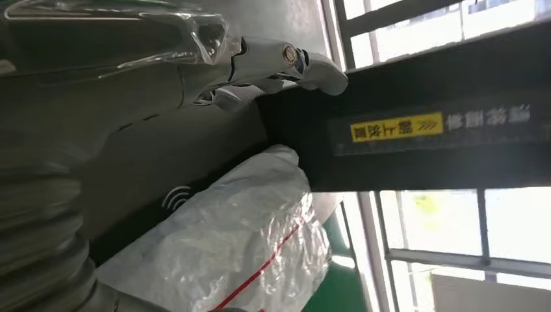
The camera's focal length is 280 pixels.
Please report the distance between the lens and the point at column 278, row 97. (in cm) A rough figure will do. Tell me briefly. The camera sees the point at column 278, row 97 at a depth of 31 centimetres.
